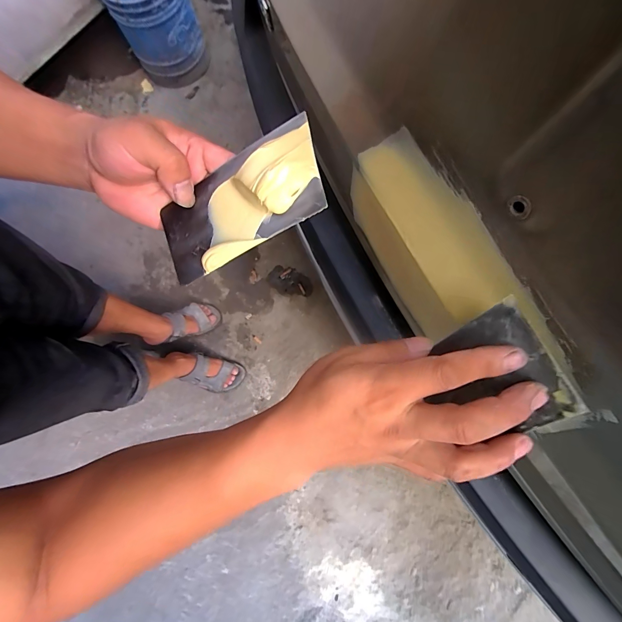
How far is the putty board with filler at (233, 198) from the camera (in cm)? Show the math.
Endpoints: (167, 241), (316, 159)
Actual size ≈ 12.2 cm
Size in pixels = √((316 - 167)² + (241 - 159)²) = 170 px
Focal length ≈ 320 px
Depth = focal length × actual size / size in pixels = 320 × 12.2 / 170 = 23.0 cm
